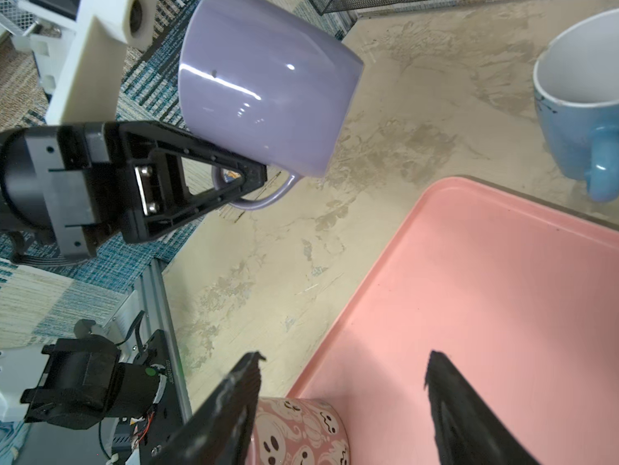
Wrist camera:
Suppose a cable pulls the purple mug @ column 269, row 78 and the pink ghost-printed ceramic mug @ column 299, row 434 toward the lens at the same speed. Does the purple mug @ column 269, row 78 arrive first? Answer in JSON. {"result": "yes"}
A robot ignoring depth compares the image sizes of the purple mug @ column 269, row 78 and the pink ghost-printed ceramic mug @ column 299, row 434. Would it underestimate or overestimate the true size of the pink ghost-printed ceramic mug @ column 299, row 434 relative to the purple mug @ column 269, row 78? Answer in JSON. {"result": "underestimate"}
